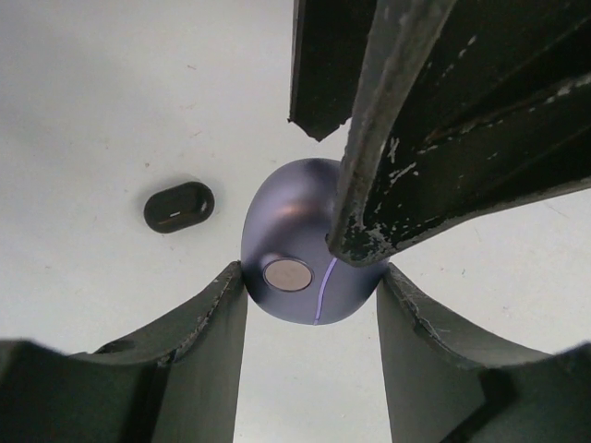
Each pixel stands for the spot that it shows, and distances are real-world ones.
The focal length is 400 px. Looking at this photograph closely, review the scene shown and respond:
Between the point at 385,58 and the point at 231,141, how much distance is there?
1.129 ft

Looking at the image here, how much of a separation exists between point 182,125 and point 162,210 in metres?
0.088

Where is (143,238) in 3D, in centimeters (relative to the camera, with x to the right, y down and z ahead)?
(-14.6, 1.7, 39.3)

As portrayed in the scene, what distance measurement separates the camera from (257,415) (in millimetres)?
363

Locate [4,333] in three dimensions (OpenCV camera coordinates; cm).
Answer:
(-29.2, 11.3, 41.5)

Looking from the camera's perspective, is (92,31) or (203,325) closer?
(203,325)

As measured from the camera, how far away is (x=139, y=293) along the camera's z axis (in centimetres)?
39.1

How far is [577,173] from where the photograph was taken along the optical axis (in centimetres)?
6.5

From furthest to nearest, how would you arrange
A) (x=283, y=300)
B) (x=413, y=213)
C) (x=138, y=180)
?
1. (x=138, y=180)
2. (x=283, y=300)
3. (x=413, y=213)

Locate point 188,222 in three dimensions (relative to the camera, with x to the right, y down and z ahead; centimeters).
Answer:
(-9.6, 0.1, 36.7)

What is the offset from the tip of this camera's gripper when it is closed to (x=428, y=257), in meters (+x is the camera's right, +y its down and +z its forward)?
(0.109, 0.012, 0.194)

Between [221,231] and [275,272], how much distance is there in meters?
0.266

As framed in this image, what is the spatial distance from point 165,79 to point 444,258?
315 mm

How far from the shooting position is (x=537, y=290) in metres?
0.324

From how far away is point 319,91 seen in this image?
11.0 centimetres

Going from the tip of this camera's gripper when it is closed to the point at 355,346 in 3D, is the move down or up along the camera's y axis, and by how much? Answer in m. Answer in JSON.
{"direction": "down", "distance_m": 0.092}

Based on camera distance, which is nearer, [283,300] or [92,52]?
[283,300]

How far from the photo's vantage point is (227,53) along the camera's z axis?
1.274ft

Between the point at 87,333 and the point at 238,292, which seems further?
the point at 87,333

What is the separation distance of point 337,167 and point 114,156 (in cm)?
34.7

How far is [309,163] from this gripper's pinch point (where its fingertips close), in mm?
48

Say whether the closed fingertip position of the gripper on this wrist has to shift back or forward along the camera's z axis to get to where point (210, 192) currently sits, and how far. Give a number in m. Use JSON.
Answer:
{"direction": "forward", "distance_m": 0.222}

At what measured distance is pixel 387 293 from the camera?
0.125m

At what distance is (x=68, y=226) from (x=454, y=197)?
42.1 cm

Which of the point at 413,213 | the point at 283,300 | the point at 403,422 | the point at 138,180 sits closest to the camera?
the point at 413,213

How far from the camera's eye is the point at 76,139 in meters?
0.413

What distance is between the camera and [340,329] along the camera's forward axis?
13.91 inches
